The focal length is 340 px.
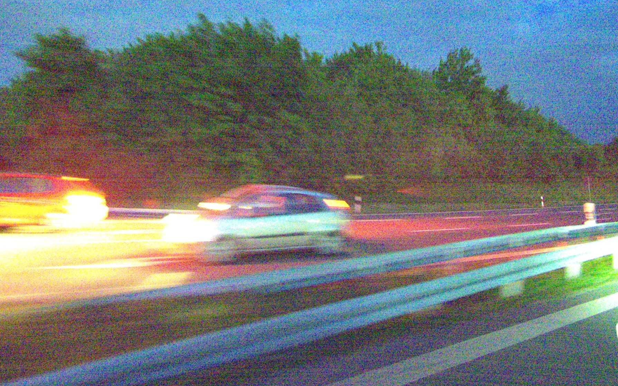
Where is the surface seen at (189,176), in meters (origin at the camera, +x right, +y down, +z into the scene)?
(-8.03, -1.04, 22.79)

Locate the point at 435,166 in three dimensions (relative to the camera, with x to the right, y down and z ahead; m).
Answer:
(11.13, -2.21, 30.02)

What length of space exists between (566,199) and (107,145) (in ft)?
148

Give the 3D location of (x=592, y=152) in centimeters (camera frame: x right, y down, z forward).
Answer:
(3956, -541, 4776)

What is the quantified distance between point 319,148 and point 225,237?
2071cm

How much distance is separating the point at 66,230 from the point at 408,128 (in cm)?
2735

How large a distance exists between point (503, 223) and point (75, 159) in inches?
973

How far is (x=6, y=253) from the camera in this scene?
20.9 feet

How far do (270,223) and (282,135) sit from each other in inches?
719

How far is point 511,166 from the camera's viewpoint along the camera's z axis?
36882mm

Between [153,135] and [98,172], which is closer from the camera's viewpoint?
[98,172]

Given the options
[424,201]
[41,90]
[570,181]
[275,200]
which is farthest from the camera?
[570,181]

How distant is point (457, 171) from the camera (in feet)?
111

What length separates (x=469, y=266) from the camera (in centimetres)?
718

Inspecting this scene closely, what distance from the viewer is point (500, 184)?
35856mm

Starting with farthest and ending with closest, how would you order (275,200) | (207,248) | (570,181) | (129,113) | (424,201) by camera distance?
(570,181)
(424,201)
(129,113)
(275,200)
(207,248)

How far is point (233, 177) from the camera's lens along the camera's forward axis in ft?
81.7

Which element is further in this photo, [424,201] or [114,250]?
[424,201]

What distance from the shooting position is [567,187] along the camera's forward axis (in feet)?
135

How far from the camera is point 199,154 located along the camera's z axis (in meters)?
21.9

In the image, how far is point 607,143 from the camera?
57.2 meters

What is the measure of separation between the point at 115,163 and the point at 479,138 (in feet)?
121
